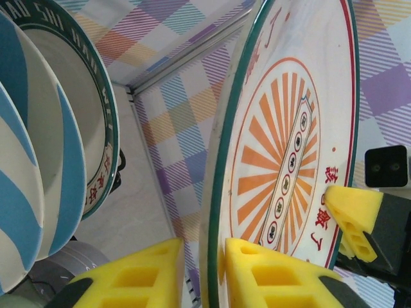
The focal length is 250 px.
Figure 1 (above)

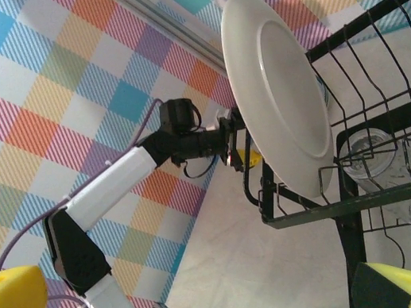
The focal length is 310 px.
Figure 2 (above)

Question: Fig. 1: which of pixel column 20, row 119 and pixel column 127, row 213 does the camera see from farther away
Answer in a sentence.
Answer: Given pixel column 20, row 119 and pixel column 127, row 213, the farther one from the lens is pixel column 127, row 213.

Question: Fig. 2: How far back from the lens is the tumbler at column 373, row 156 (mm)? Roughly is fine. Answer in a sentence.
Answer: Looking through the camera, the tumbler at column 373, row 156 is about 327mm away.

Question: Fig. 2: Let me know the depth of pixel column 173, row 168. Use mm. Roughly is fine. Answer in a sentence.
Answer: The distance between the lens and pixel column 173, row 168 is 894mm.

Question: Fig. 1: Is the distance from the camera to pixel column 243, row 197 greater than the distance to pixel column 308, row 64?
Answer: no

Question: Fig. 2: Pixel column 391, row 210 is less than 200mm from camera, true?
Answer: no

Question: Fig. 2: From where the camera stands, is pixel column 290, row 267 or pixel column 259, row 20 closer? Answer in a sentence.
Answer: Comparing pixel column 290, row 267 with pixel column 259, row 20, the nearer to the camera is pixel column 259, row 20.

